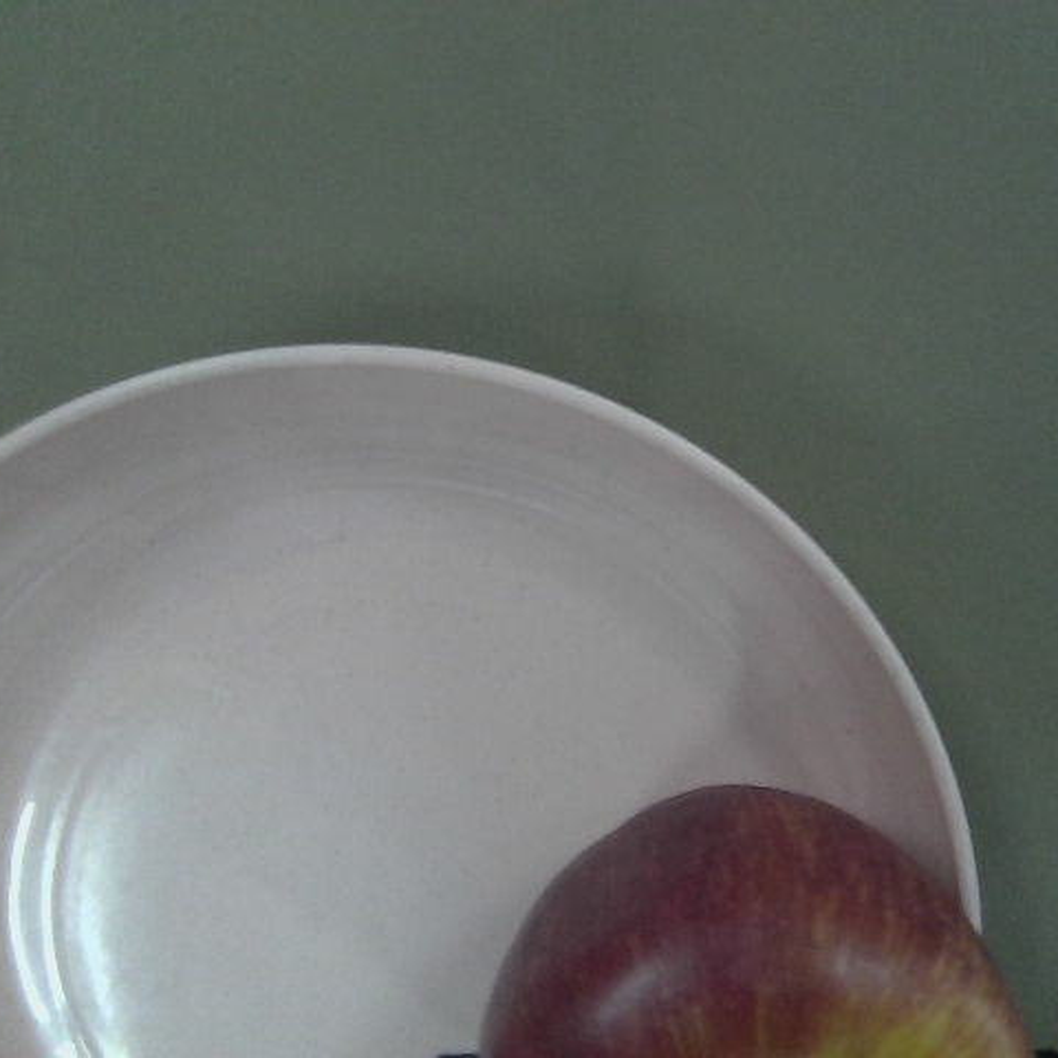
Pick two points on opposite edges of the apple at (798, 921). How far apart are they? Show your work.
Real size: about 6.5 cm
Opposite edges: (527, 921), (968, 921)
Apparent size = 968 - 527 = 441 px
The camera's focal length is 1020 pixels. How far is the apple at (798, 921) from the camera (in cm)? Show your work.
Distance = focal length * real size / apparent size = 1020 * 6.5 / 441 = 15.0 cm
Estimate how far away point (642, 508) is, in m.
0.17
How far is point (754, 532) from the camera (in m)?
0.17
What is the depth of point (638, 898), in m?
0.14
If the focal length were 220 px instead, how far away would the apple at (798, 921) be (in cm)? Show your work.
Distance = focal length * real size / apparent size = 220 * 6.5 / 441 = 3.2 cm
